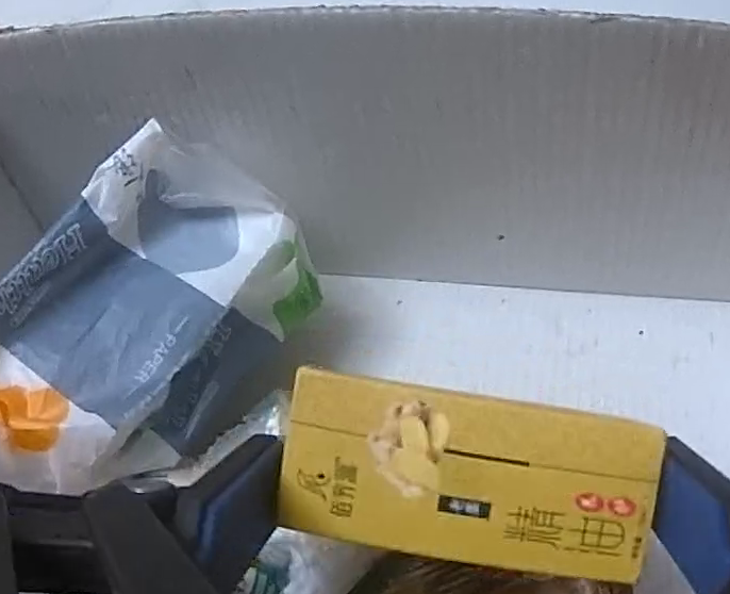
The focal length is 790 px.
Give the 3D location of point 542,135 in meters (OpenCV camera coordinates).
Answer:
(0.048, -0.044, 0.209)

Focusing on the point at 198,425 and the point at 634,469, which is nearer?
the point at 634,469

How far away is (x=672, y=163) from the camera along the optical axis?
0.669ft

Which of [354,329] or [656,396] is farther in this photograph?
[354,329]

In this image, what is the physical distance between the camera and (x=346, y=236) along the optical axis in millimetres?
262

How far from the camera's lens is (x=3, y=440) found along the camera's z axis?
0.191m

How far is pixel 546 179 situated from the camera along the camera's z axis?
221 millimetres

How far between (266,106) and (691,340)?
0.495 ft

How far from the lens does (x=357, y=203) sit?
24.9 cm

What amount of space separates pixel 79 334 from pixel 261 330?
52mm

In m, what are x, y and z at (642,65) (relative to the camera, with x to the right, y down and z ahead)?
(0.068, -0.058, 0.182)

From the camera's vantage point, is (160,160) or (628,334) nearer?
(160,160)

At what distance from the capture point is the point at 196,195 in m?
0.222

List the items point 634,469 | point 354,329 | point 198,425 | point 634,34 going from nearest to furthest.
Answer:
1. point 634,469
2. point 634,34
3. point 198,425
4. point 354,329

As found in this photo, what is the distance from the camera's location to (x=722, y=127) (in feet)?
0.620

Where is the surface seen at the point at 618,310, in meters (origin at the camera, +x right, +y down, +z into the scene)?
(0.083, 0.005, 0.252)

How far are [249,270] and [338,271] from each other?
6.5 cm

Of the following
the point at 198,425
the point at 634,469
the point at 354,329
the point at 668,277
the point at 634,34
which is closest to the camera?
the point at 634,469

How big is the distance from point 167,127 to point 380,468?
148 mm

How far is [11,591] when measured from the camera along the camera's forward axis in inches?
2.84

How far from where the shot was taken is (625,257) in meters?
0.239

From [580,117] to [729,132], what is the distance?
0.132 ft

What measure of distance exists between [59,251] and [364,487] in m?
0.125
